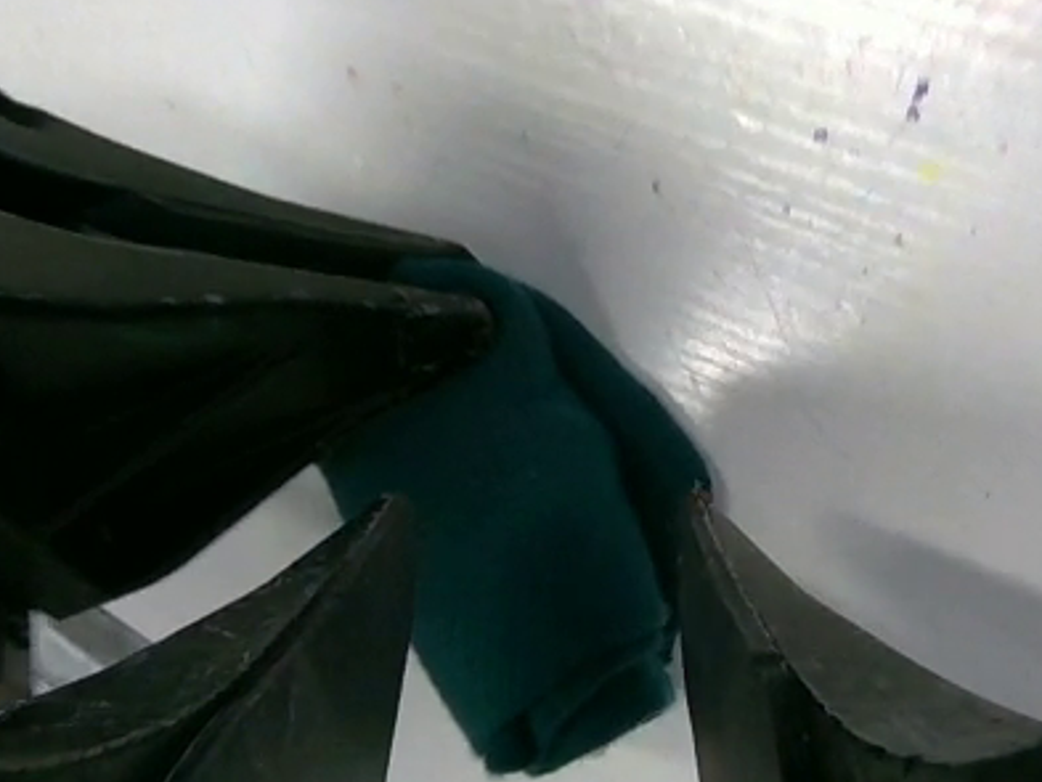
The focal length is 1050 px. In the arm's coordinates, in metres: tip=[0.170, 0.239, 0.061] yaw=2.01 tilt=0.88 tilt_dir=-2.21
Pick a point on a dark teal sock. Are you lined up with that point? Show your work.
Dark teal sock: pixel (547, 470)
Going straight down, the gripper lands at: (678, 472)
Error right in the image ≈ -0.015 m
Error up in the image ≈ 0.003 m
Image right, in the arm's axes = (cos(yaw), sin(yaw)) = (cos(2.01), sin(2.01)) = (-0.425, 0.905)
Image up, in the arm's axes = (-sin(yaw), cos(yaw)) = (-0.905, -0.425)
Move = error right × image right + error up × image up = -0.015 × (-0.425, 0.905) + 0.003 × (-0.905, -0.425) = (0.004, -0.015) m
Target = tip + move = (0.170, 0.239) + (0.004, -0.015) = (0.174, 0.224) m
Length of the move = √(0.004² + (-0.015)²) = 0.016 m
Lined up (within 0.02 m)? 0.016 < 0.02, so yes
